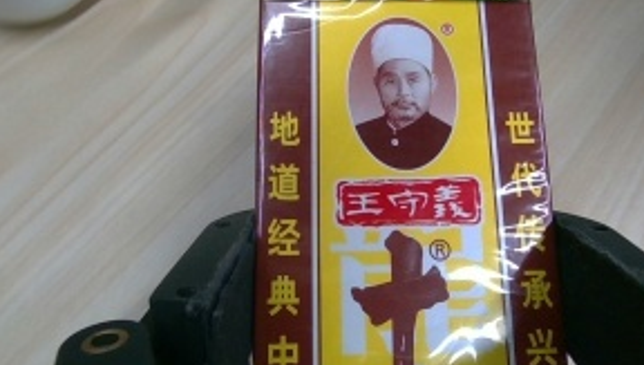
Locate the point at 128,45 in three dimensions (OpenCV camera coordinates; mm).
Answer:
(-64, -45, 171)

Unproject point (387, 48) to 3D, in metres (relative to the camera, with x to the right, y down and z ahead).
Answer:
(0.012, -0.025, 0.091)

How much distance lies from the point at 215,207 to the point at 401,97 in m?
0.078

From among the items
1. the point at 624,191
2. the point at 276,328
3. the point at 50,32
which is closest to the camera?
the point at 276,328

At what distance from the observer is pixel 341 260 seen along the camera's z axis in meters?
0.080

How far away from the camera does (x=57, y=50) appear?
0.170 meters

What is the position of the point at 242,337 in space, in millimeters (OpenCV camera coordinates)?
(-12, 24, 75)

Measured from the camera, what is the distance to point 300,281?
7.9 centimetres

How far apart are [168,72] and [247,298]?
0.112 meters

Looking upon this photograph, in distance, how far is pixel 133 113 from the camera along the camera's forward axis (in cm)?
16.0

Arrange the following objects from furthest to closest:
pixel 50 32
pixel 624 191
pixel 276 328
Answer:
1. pixel 50 32
2. pixel 624 191
3. pixel 276 328

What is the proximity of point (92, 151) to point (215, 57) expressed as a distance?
0.050 m

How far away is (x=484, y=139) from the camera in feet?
0.278

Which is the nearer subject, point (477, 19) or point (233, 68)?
point (477, 19)

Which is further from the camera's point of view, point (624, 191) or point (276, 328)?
point (624, 191)

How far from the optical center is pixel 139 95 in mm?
163

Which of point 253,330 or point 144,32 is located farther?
point 144,32

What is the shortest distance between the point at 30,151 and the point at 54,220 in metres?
0.025

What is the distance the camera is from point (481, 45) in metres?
0.090

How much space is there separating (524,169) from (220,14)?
0.131 metres

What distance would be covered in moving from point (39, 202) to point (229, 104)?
6.2 centimetres

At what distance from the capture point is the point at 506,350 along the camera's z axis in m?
0.075

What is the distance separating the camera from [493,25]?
9.1cm
